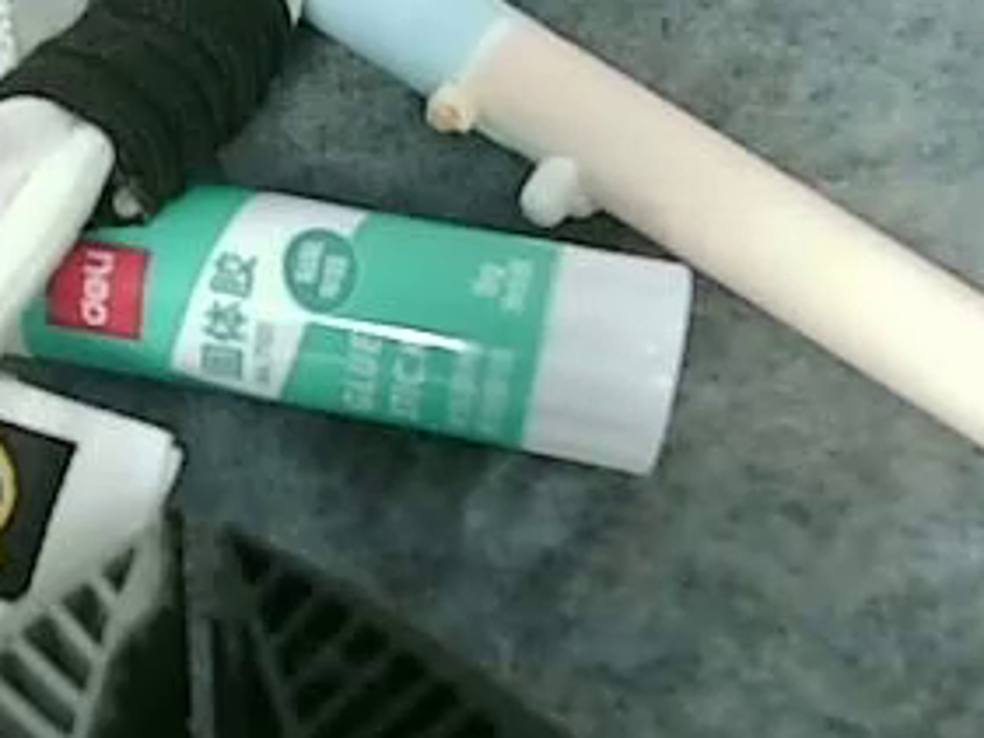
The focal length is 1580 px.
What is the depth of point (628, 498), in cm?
16.2
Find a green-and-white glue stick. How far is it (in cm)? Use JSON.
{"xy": [460, 330], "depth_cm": 15.1}
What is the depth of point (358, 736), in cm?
10.8
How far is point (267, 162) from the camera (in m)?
0.17
